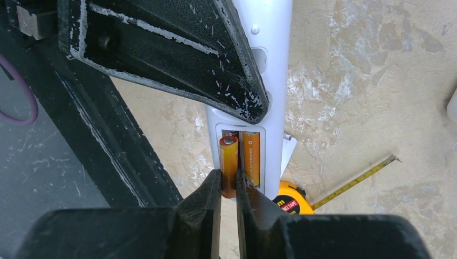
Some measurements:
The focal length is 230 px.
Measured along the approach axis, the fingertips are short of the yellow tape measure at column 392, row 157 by 0.077 m.
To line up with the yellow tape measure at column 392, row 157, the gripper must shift right.
